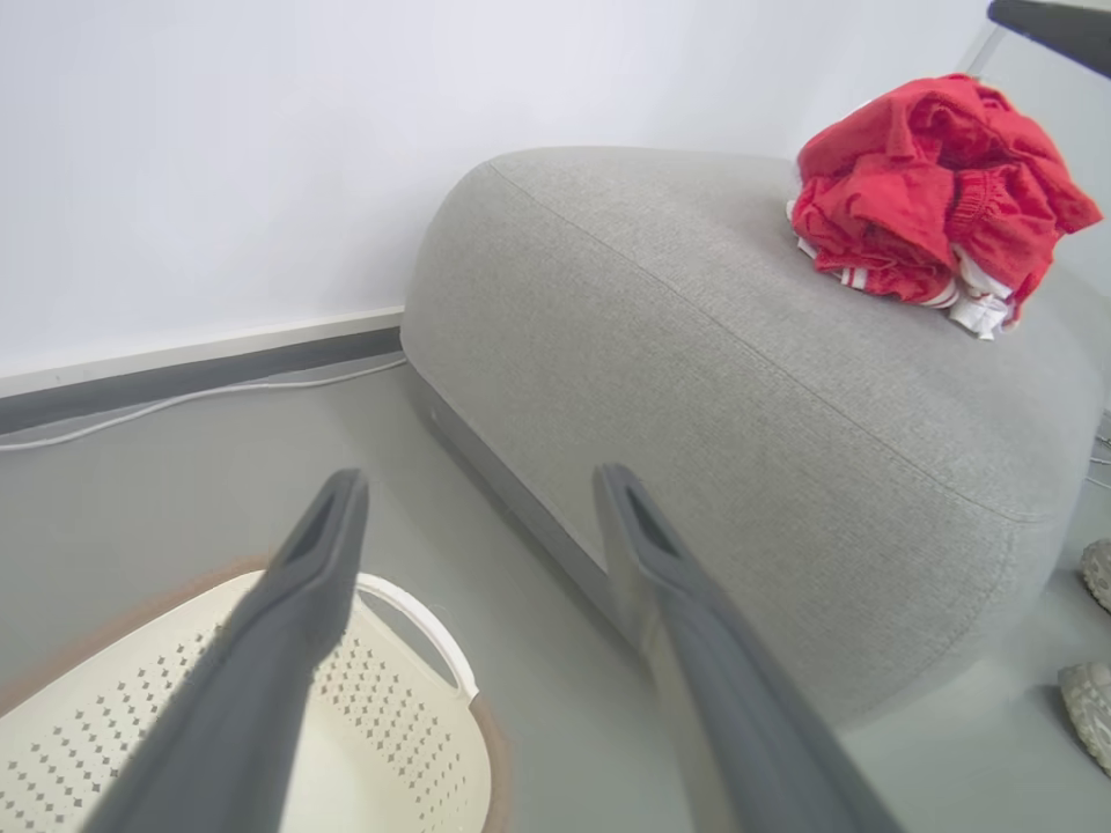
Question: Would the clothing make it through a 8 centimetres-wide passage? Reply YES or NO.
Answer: NO

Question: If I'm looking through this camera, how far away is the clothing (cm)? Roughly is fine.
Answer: about 38 centimetres

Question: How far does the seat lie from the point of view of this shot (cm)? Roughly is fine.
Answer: about 41 centimetres

